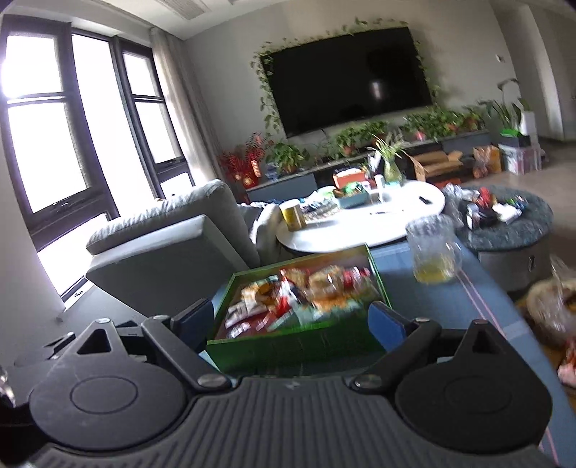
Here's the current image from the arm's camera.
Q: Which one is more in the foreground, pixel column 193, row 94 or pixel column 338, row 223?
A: Pixel column 338, row 223
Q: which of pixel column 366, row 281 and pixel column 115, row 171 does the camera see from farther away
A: Pixel column 115, row 171
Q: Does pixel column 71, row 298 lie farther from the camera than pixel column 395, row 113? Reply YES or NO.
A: NO
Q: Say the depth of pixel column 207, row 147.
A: 7.8 ft
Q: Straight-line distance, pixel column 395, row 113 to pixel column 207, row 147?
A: 6.2 ft
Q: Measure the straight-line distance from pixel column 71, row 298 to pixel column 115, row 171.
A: 3.1 ft
